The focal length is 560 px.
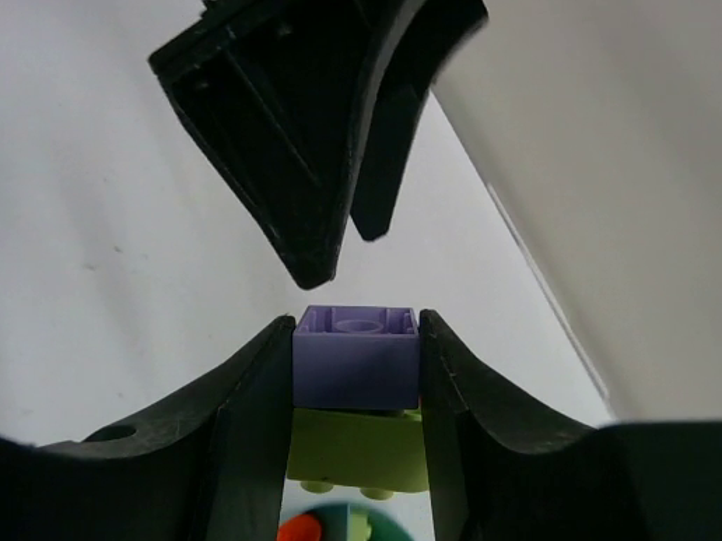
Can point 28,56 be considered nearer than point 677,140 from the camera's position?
Yes

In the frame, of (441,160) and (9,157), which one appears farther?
(441,160)

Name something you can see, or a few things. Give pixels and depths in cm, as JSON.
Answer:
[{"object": "purple brick", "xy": [357, 357], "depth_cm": 13.4}, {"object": "lime green brick", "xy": [358, 450], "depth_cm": 13.9}]

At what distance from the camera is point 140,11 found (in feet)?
1.966

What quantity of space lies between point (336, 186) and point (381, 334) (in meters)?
0.059

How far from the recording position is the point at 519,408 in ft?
0.271

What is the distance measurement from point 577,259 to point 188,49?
2.088 ft

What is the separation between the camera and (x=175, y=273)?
48.8cm

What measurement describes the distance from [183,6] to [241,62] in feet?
1.829

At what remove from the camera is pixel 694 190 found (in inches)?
22.53

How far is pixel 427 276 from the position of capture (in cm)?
63.1

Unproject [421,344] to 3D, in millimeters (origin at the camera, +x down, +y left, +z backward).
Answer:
(17, -14, -131)

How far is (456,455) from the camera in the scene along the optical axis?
0.076 metres

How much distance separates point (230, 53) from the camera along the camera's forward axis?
160mm

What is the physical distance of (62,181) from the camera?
47.6cm

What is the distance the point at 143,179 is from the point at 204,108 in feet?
1.231

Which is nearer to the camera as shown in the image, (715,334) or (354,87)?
(354,87)

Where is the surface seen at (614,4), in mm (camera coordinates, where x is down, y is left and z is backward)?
(-295, -282, -592)
